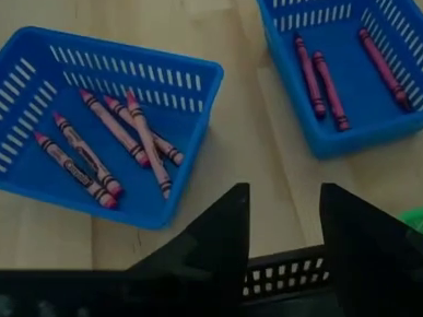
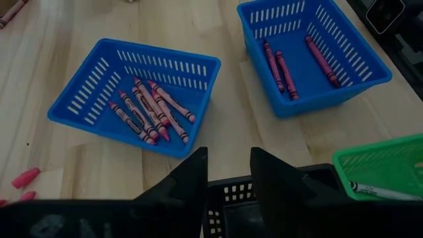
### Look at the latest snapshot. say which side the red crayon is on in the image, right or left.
Right.

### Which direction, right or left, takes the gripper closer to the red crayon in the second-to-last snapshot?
Right.

